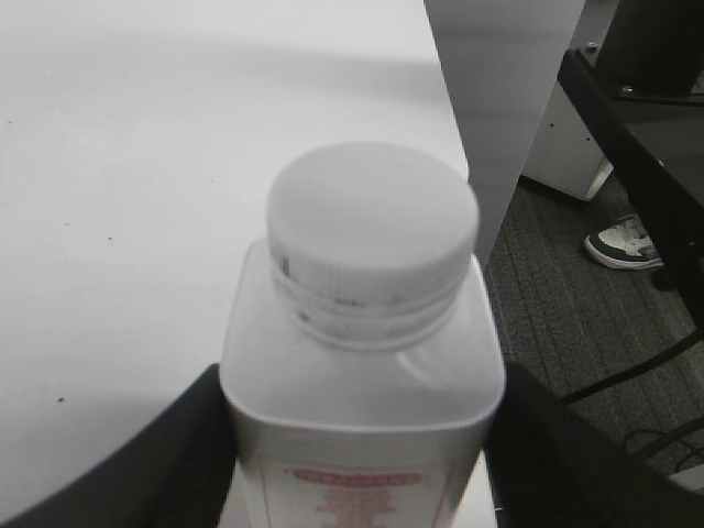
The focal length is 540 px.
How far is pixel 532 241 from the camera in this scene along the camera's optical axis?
1.249 meters

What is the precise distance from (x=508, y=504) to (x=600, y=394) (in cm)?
100.2

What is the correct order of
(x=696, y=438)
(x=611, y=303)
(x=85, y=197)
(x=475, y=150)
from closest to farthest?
1. (x=85, y=197)
2. (x=475, y=150)
3. (x=696, y=438)
4. (x=611, y=303)

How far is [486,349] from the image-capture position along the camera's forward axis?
0.107 metres

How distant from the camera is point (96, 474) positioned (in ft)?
0.258

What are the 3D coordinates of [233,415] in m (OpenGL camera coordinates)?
(-0.023, -0.033, -0.105)

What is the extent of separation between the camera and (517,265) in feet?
3.903

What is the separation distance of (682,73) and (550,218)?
1.077 metres

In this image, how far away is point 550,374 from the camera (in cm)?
99.8

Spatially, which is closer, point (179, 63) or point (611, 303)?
point (179, 63)

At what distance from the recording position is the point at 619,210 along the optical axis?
136.2 centimetres

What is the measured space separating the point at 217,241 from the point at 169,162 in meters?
0.069

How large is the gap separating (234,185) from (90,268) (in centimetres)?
8.3

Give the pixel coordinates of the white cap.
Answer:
[373,224]

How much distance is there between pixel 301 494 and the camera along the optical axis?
0.372 ft

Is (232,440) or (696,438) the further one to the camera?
(696,438)

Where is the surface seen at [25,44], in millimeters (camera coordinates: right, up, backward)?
(-222, 138, -372)

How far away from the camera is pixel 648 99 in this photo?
0.968 feet

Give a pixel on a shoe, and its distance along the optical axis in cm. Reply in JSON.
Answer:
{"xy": [625, 241], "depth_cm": 122.6}
